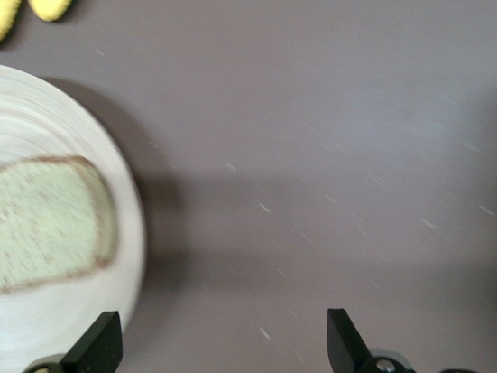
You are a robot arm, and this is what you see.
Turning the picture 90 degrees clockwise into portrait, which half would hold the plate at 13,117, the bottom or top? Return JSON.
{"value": "top"}

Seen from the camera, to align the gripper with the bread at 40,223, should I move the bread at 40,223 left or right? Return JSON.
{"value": "right"}

